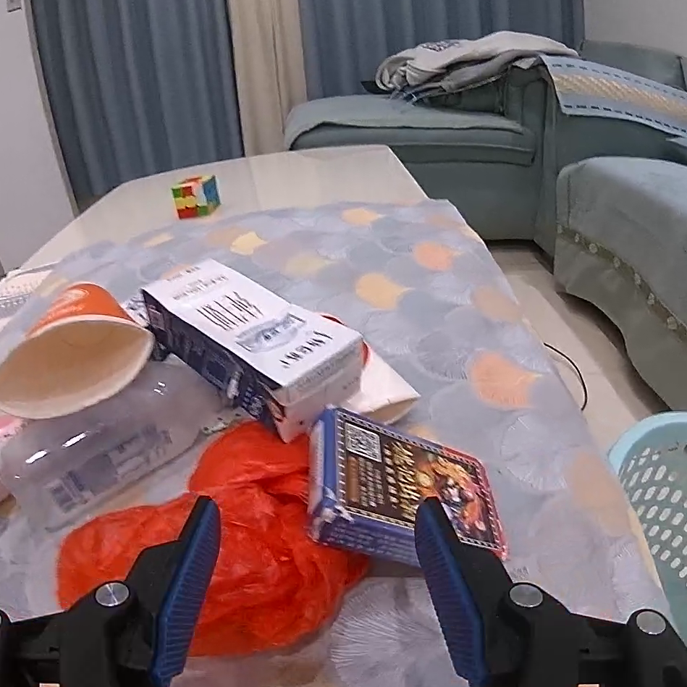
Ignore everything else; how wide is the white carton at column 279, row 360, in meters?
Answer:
I'd estimate 0.059 meters.
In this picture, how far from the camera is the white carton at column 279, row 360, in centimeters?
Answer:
Somewhere near 19.9 centimeters.
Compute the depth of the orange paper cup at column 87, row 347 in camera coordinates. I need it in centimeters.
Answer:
Looks like 21.5 centimeters.
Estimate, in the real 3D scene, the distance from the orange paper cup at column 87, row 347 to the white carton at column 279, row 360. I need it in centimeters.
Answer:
approx 10.9 centimeters
